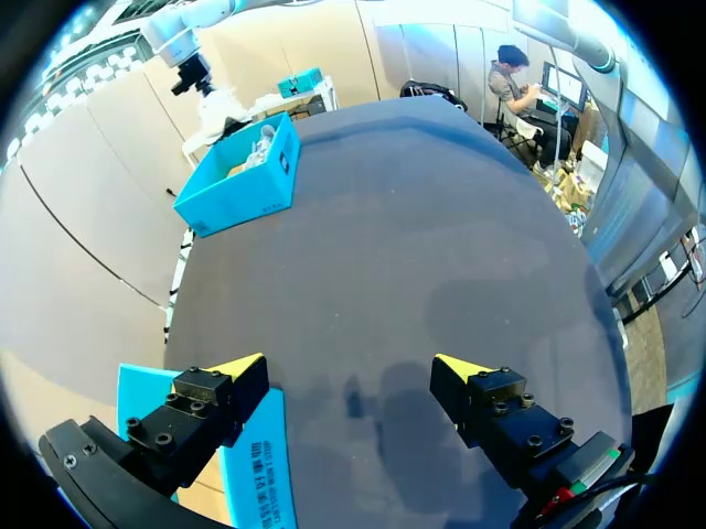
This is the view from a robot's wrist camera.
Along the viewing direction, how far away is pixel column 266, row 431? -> From the viewpoint of this photo, pixel column 266, row 431 is 23.9 cm away.
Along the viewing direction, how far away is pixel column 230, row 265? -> From the viewpoint of this photo, pixel column 230, row 265 is 48.8 cm away.
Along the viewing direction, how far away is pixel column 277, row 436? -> From the viewpoint of this photo, pixel column 277, row 436 is 25.8 cm away.
